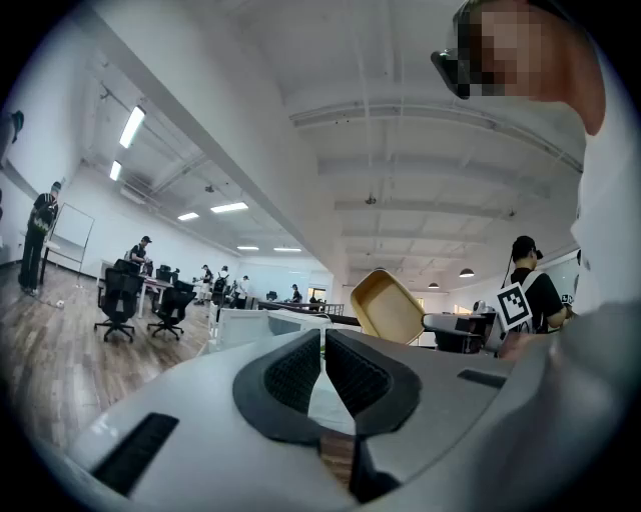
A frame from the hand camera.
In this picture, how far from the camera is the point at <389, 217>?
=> 176.2 in.
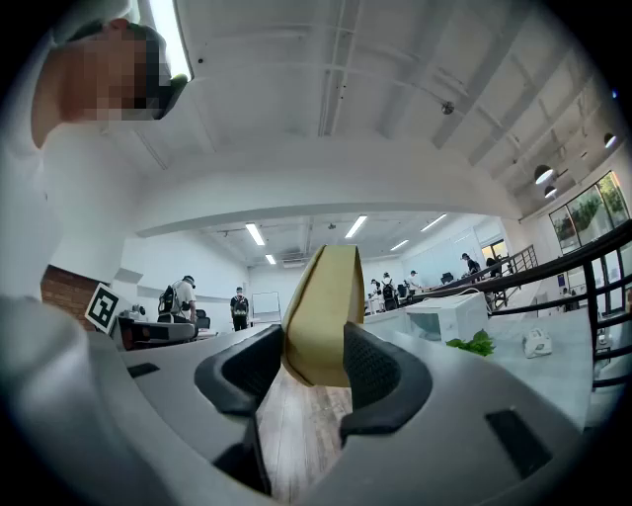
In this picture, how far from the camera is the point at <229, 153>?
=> 67.6 in.
